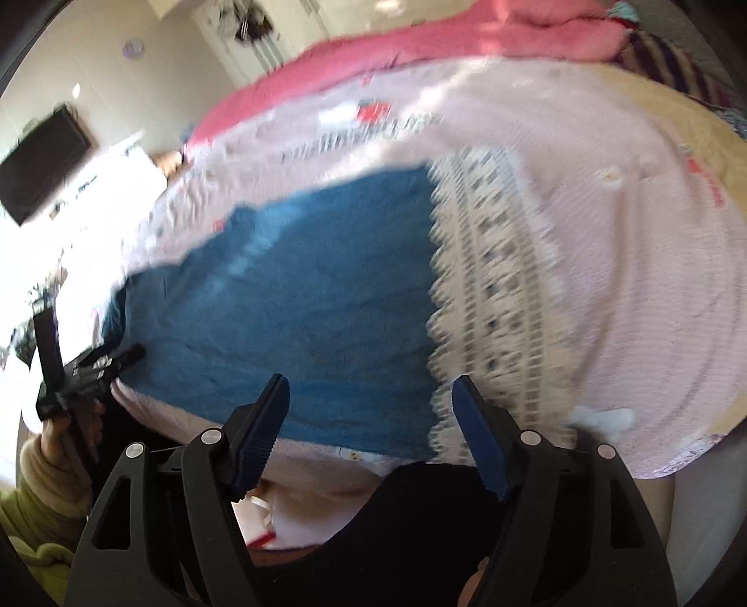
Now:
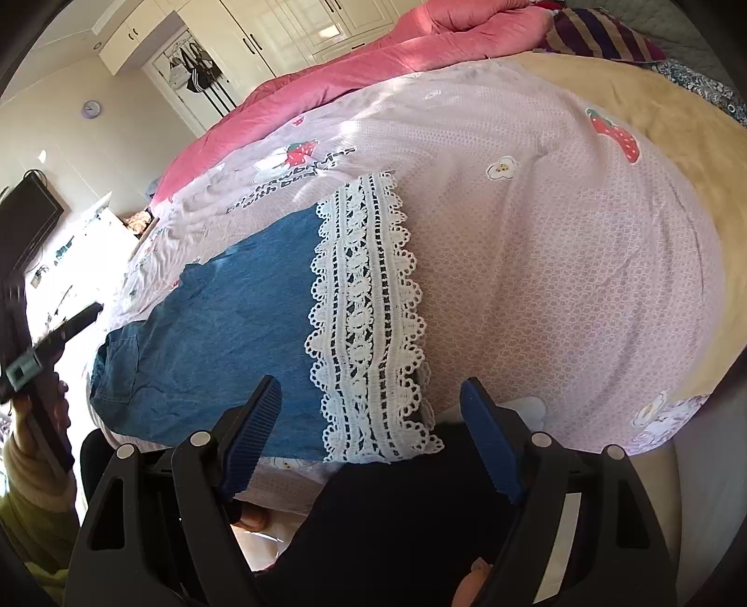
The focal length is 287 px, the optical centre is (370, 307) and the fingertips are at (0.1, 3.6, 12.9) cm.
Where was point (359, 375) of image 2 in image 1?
[504, 369]
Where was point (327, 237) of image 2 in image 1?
[445, 203]
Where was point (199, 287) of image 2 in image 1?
[253, 234]
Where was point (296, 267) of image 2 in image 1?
[403, 229]
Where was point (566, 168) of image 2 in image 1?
[669, 197]
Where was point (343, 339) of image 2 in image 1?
[481, 324]
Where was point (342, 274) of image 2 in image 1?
[476, 249]
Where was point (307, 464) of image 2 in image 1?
[385, 459]
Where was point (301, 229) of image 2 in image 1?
[404, 188]
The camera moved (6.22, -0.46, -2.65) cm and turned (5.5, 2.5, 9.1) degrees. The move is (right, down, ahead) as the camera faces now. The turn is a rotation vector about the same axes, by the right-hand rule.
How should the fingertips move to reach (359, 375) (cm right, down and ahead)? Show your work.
In image 1: (504, 369)
Lens distortion: small
Corrected for the turn = (504, 369) rotated by (-5.5, -2.5, -9.1) degrees = (502, 376)
Shift in x = 502 - 359 = 143 px
Pixels from centre = 502 - 370 = 132 px
Depth = (focal length * move right - pixels from centre * move ahead) / shift = (287 * 6.22 - 132 * (-2.65)) / 143 = (1785.14 - (-349.8)) / 143 = 2134.94 / 143 = 14.9 cm
Right of the camera = (x - centre x) * depth / focal length = (359 - 370) * 14.9 / 287 = -0.6 cm
Down from the camera = (y - centre y) * depth / focal length = (375 - 307) * 14.9 / 287 = 3.5 cm
Offset = (right, down, depth) - fingertips = (-0.6, 3.5, 14.9) - (0.1, 3.6, 12.9) = (-0.7, -0.1, 2.0) cm
Would the fingertips close on that exact spot? no
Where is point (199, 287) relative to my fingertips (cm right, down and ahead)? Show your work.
In image 1: (253, 234)
Lens distortion: too large to triangulate
Depth: about 28.2 cm
Right of the camera: about -19.4 cm
Down from the camera: about -2.3 cm
Offset = (right, down, depth) - fingertips = (-19.4, -2.3, 28.2) - (0.1, 3.6, 12.9) = (-19.5, -5.9, 15.3) cm
Would the fingertips close on that exact spot? no
